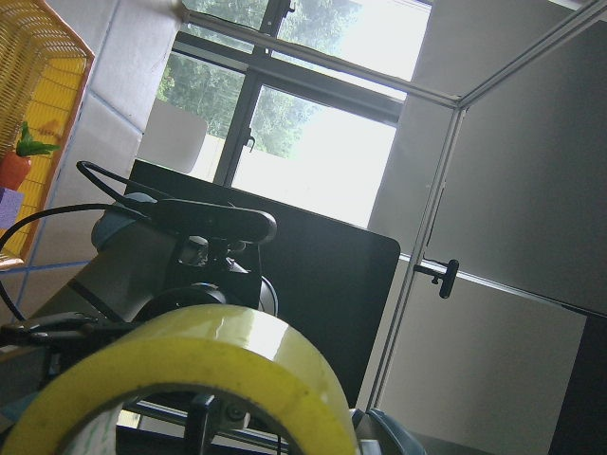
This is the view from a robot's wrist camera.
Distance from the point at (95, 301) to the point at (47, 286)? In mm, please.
I'd say 764 mm.
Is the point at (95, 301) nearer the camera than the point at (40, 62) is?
Yep
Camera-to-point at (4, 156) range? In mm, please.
The depth is 715 mm.
